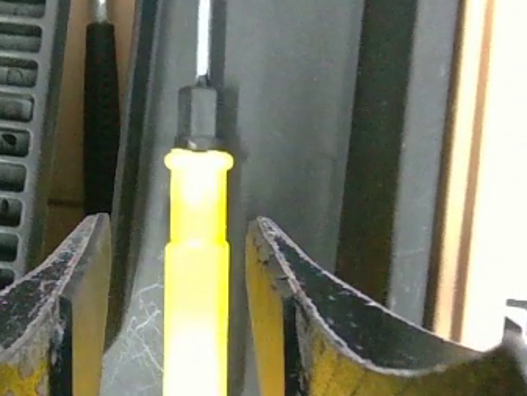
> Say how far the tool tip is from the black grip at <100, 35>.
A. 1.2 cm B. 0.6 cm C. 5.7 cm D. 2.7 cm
C. 5.7 cm
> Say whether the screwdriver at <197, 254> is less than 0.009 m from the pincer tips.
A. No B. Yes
A. No
